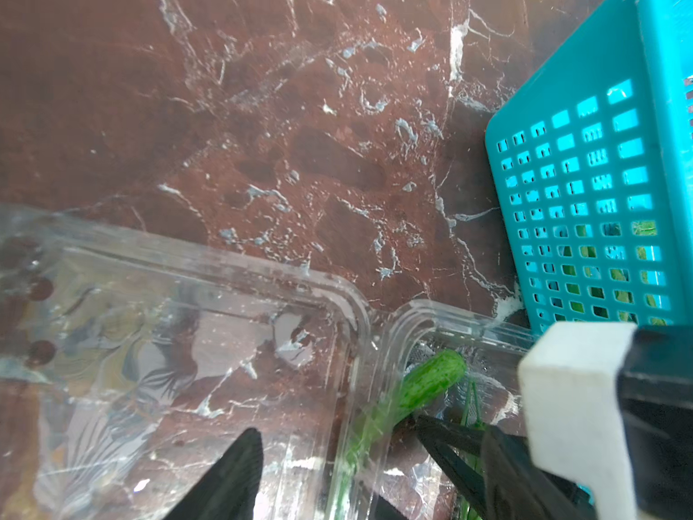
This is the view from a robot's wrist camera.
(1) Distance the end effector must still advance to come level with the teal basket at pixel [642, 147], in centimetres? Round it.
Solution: 6 cm.
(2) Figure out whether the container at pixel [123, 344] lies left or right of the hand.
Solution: Left.
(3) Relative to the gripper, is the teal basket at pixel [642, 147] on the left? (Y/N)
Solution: N.
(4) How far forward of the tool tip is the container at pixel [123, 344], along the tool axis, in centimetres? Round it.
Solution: 3 cm.
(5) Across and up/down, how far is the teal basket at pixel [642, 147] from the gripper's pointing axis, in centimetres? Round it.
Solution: 10 cm right, 7 cm up.
